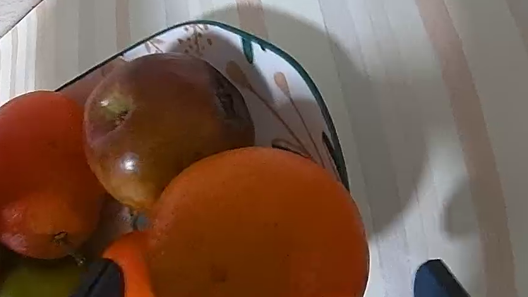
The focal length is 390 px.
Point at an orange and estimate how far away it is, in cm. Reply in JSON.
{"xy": [258, 246], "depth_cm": 8.7}
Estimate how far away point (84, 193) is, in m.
0.16
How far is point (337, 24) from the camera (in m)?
0.16
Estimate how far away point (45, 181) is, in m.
0.15
